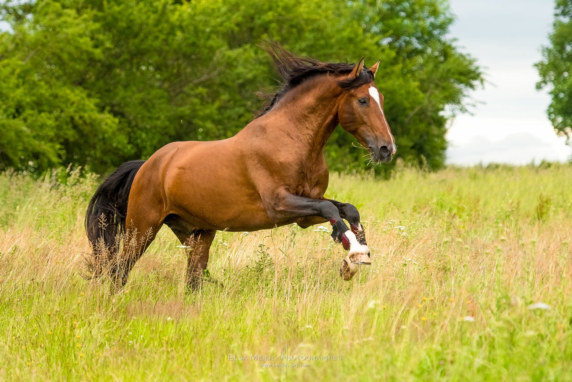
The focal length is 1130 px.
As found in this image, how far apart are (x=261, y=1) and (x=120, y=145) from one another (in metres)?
15.3

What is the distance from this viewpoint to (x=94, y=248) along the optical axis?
42.5ft

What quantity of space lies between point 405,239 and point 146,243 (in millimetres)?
3300

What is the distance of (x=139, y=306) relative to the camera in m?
9.99

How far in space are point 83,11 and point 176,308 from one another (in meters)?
36.2

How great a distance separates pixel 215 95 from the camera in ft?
177

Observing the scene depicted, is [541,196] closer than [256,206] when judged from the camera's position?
No

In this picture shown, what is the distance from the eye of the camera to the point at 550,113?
2761 inches

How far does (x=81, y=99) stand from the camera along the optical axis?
129 feet

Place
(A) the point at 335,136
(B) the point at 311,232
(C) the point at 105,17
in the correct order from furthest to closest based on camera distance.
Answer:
(A) the point at 335,136, (C) the point at 105,17, (B) the point at 311,232

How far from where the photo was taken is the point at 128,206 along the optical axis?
13.2m

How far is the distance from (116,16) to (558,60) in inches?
1432

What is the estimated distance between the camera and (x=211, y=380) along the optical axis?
6.67m

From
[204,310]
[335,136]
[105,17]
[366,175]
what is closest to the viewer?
[204,310]

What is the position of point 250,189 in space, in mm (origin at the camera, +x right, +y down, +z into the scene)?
(-347, -19, 11187)

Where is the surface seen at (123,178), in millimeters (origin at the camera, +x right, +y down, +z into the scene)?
(-2038, -153, 14141)

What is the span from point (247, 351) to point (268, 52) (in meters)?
5.53

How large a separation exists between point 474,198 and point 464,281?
11715 millimetres

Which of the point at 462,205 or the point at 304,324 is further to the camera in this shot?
the point at 462,205

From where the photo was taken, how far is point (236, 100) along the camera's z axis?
2120 inches

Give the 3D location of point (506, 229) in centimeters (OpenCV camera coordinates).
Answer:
(298, 52, 1525)

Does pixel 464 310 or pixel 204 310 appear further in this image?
pixel 204 310

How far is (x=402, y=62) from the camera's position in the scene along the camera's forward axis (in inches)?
3014
